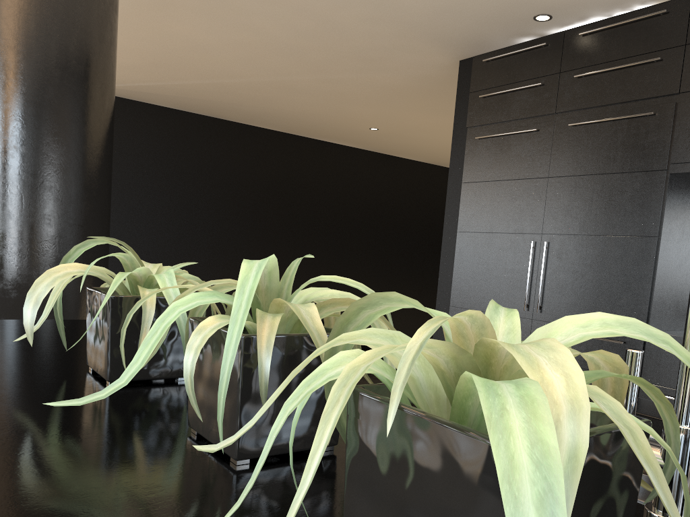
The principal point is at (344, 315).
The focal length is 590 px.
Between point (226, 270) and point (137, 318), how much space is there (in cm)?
626

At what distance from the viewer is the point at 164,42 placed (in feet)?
14.2

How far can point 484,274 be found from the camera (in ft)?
13.1

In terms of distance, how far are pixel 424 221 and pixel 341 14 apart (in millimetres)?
5458

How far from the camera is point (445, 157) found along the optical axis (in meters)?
8.17

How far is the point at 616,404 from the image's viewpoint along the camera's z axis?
0.34m

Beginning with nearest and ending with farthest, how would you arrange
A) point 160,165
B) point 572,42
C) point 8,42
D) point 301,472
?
point 301,472, point 8,42, point 572,42, point 160,165

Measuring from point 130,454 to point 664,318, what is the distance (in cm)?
322

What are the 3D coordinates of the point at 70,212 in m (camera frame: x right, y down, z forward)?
(-1.18, -0.44, 2.56)

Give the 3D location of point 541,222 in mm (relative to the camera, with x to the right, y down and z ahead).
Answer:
(1202, -570, 3642)

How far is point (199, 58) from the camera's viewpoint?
4.65 metres

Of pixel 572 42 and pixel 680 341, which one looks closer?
pixel 680 341

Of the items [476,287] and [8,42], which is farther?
[476,287]

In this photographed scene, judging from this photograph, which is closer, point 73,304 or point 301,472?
point 301,472

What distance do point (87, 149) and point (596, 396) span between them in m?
2.72

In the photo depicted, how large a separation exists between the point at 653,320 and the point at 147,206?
5170 millimetres

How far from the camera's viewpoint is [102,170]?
9.03ft

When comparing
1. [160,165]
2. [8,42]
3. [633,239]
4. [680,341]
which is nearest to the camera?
[8,42]

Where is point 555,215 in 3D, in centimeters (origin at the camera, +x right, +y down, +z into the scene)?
(126, -60, 356)

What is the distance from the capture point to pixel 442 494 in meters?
0.36

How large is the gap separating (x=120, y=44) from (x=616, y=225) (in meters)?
3.73

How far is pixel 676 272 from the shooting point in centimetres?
322

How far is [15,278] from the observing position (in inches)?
94.0
